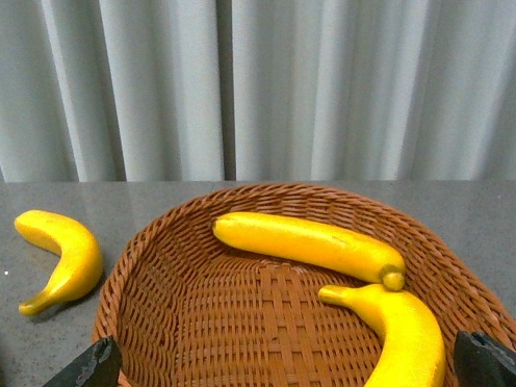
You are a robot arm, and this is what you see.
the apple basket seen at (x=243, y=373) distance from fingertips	19 cm
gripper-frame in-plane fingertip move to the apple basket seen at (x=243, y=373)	1 cm left, 15 cm down
